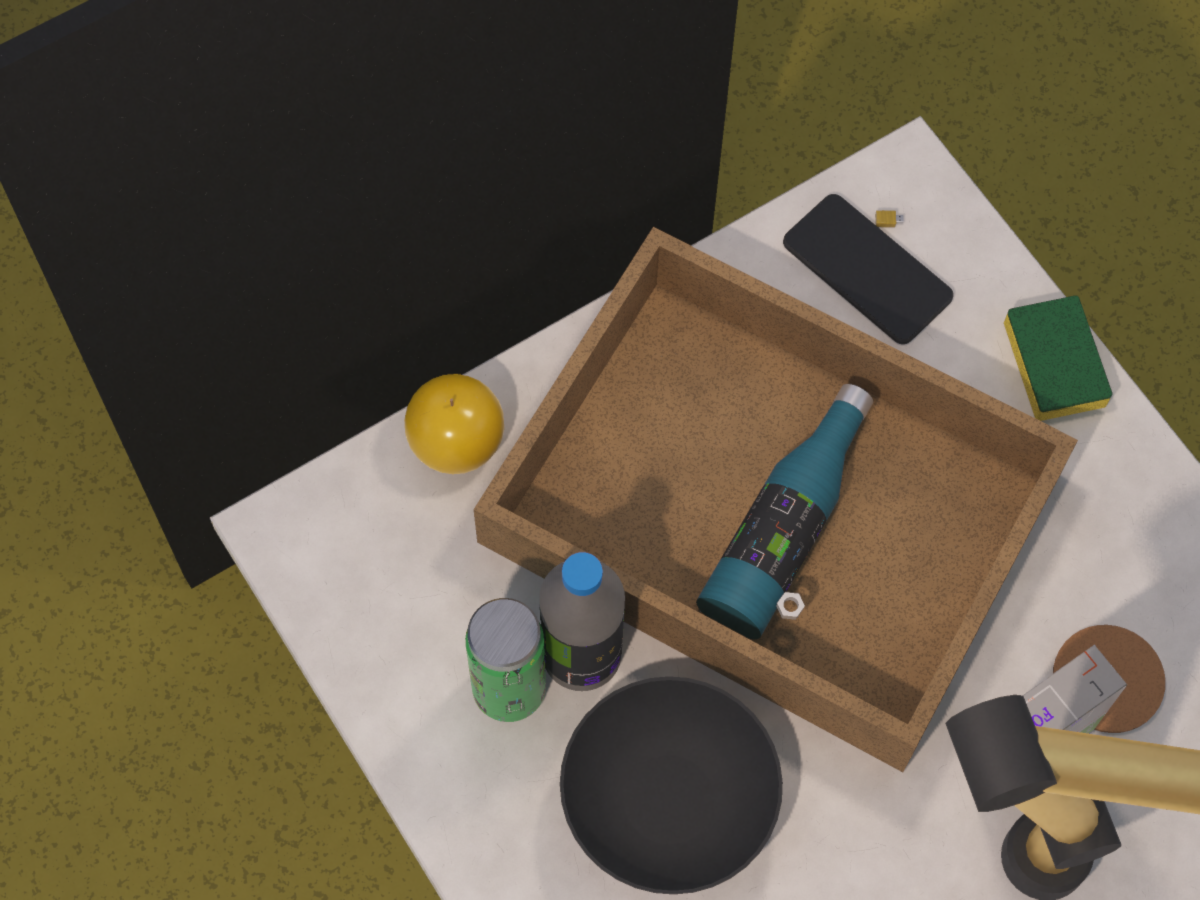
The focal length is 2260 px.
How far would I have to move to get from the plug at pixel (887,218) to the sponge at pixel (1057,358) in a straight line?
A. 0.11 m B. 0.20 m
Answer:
B.
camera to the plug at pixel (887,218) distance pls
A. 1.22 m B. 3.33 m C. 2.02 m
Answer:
C.
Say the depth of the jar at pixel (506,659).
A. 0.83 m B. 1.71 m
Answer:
B.
